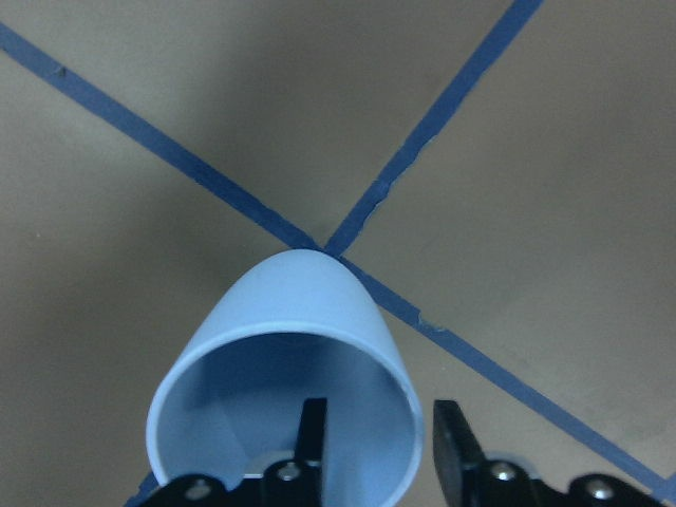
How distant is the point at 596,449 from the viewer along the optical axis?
0.890 ft

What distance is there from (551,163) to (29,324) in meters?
0.26

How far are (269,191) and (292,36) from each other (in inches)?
2.59

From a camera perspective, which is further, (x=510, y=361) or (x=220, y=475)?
(x=510, y=361)

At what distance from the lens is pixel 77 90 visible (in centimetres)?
20.7

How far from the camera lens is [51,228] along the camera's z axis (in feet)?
0.74

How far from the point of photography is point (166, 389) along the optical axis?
5.18 inches

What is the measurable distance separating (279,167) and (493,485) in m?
0.16

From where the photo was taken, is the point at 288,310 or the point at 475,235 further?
the point at 475,235

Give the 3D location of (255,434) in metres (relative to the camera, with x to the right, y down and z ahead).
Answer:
(-0.033, 0.069, 0.188)

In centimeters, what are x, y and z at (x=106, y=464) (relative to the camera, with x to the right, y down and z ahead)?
(-12.9, 11.5, 26.8)

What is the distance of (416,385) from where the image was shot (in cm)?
25.6

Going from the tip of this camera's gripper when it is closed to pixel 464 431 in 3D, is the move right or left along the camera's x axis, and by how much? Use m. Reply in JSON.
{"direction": "right", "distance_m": 0.021}

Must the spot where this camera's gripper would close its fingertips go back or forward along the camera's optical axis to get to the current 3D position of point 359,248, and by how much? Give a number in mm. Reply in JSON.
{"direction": "forward", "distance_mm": 71}

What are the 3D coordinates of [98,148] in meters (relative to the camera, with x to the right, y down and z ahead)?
(-0.106, -0.047, 0.215)

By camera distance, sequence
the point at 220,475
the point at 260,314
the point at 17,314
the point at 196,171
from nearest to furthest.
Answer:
the point at 260,314 < the point at 220,475 < the point at 196,171 < the point at 17,314

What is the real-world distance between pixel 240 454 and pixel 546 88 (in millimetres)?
193

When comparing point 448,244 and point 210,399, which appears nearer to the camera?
point 210,399

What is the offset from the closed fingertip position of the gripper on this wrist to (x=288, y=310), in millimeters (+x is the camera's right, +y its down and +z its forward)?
(-27, -42, -24)

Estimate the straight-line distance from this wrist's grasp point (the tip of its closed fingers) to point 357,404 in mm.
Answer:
35

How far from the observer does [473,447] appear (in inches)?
4.97

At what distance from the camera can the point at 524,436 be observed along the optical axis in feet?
0.88

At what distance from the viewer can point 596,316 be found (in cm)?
24.6

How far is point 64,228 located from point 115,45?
8.5cm

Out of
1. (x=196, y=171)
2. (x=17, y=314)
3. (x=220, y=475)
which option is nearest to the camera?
(x=220, y=475)

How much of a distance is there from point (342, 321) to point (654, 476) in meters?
0.25

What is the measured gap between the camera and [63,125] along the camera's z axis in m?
0.21
